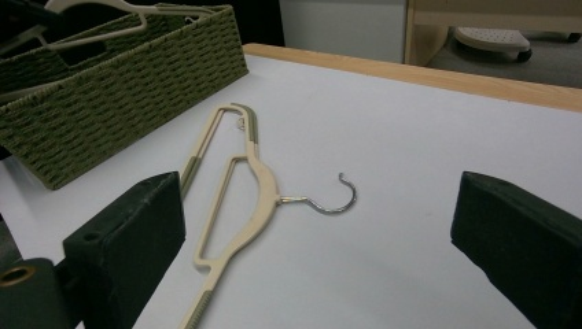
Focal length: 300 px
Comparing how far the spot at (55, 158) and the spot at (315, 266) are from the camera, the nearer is the spot at (315, 266).
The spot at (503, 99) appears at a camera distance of 0.411 metres.
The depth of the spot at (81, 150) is 0.404 metres.
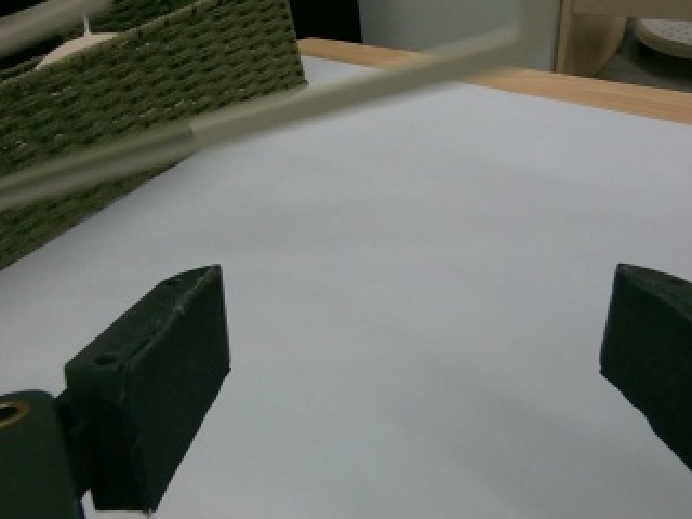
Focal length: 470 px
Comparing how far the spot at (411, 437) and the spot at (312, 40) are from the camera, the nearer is the spot at (411, 437).
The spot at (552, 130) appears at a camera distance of 0.388 metres.
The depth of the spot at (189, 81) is 0.444 metres.
